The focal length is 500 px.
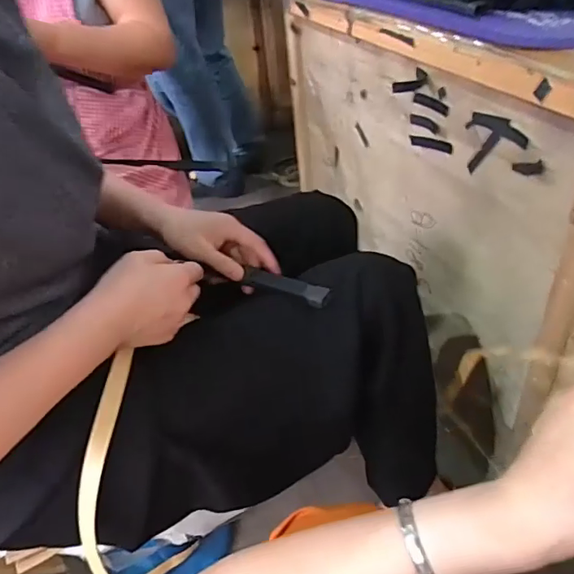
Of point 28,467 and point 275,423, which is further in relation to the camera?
point 275,423

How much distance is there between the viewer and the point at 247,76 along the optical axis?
188.8 cm

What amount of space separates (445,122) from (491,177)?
0.103 m

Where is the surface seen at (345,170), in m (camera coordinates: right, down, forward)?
(0.113, -0.224, 0.966)

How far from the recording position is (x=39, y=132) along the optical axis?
1.114 ft

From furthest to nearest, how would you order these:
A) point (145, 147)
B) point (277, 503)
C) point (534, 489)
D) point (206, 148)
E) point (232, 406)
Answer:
point (206, 148) → point (145, 147) → point (277, 503) → point (232, 406) → point (534, 489)

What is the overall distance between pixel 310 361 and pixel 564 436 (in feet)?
0.931

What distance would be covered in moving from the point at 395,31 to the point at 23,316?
561 millimetres

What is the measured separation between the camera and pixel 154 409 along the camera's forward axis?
1.495 feet

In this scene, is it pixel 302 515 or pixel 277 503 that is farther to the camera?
pixel 277 503

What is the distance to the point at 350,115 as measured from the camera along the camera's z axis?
880 mm

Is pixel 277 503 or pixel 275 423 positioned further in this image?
pixel 277 503

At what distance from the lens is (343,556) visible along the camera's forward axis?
0.259m

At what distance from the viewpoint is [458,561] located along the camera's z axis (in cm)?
24.4

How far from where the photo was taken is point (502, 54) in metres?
0.514

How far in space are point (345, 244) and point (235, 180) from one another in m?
0.987

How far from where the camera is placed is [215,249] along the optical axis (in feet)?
1.768

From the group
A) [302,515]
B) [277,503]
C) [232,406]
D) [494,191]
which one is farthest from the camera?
[277,503]

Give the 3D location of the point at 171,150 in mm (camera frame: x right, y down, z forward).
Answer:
(-236, -281, 1033)

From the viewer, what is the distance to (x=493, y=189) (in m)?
0.609

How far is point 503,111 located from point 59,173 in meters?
0.458

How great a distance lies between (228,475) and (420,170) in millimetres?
498

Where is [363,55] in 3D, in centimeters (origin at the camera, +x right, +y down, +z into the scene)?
(11.7, -35.6, 77.6)
